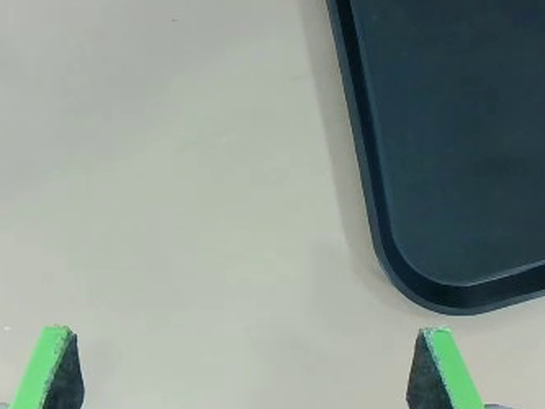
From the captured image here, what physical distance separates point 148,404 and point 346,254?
0.494 ft

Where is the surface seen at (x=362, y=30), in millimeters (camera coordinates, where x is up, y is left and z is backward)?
(92, -48, -302)

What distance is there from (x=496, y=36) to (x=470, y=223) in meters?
0.106

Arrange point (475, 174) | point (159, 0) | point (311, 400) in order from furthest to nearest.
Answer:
point (311, 400), point (475, 174), point (159, 0)

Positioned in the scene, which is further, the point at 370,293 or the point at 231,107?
the point at 370,293

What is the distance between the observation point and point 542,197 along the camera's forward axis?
12.80 inches

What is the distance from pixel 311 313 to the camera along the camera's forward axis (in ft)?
1.101

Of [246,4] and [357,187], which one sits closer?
[246,4]

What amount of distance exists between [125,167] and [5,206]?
7.5cm

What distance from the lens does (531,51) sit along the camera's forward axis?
0.308m

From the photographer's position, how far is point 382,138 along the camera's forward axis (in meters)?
0.314

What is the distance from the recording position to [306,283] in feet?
1.088

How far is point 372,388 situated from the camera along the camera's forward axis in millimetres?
348

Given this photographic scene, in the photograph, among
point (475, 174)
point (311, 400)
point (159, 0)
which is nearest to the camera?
point (159, 0)

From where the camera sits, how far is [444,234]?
0.326 meters

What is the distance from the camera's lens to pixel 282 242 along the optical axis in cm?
32.6

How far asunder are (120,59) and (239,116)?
71 mm

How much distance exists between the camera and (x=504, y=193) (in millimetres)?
324

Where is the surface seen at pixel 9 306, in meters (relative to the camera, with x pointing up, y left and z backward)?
(-0.062, 0.156, -0.326)

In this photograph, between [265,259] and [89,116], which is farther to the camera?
[265,259]

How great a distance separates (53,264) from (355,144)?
182 mm

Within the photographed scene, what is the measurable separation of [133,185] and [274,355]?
12.7 cm

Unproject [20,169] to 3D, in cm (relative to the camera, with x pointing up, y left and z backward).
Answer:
(1.9, 14.0, -31.0)
